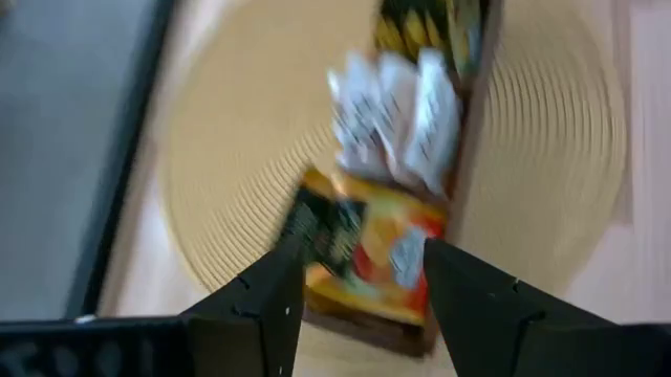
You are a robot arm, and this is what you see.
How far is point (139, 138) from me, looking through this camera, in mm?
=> Around 338 millimetres.
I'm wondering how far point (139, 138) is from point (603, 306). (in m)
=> It's about 0.404 metres.
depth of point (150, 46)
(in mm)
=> It's 350 millimetres away.
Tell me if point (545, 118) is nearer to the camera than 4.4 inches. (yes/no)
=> no
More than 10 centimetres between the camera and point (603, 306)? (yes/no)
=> yes
